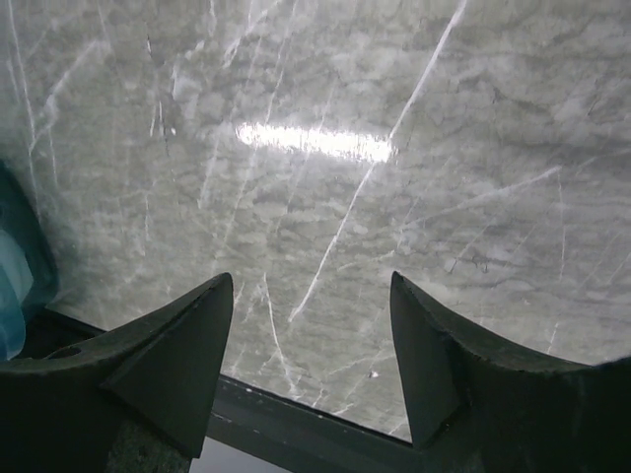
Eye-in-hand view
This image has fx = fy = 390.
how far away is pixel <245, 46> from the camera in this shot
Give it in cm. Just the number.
22.9

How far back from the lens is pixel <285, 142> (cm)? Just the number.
24.9

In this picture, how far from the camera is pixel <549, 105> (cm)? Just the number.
18.6

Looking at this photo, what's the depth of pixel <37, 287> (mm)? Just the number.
410

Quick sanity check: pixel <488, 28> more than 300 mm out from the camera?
no

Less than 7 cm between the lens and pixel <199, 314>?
no

